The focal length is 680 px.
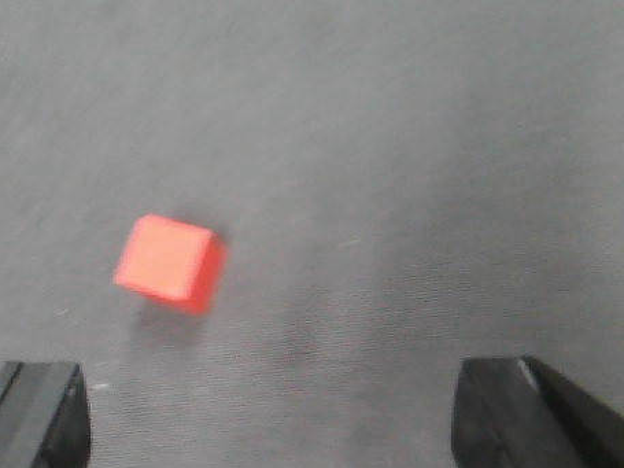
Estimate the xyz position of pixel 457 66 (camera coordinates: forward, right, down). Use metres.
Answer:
(0.367, 0.077, -0.089)

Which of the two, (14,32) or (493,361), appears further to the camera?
(14,32)

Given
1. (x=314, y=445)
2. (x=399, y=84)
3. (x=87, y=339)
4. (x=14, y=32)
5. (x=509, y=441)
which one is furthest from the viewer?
(x=14, y=32)

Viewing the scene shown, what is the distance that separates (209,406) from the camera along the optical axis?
322 millimetres

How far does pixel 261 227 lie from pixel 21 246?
0.134m

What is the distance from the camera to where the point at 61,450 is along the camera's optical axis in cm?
10.0

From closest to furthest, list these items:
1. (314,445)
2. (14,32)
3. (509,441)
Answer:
1. (509,441)
2. (314,445)
3. (14,32)

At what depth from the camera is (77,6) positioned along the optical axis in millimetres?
412

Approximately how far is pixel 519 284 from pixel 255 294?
0.125 m

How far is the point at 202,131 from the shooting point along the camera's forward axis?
37.3 centimetres

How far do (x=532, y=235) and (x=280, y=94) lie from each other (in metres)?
0.151

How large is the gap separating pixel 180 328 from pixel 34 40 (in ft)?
0.687

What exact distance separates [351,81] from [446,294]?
0.128 meters

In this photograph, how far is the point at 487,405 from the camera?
0.342 feet

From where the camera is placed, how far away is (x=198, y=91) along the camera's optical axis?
381mm

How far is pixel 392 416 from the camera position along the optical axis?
12.25 inches

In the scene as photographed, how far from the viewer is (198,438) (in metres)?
0.317

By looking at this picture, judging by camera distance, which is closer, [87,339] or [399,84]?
[87,339]

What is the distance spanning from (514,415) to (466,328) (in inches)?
8.80

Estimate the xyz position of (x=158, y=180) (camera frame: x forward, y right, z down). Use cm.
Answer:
(36.6, -8.4, -2.9)

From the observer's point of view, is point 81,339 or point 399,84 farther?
point 399,84

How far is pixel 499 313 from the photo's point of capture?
1.053 feet

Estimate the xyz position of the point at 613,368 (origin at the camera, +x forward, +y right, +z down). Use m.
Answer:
(0.307, 0.130, 0.058)
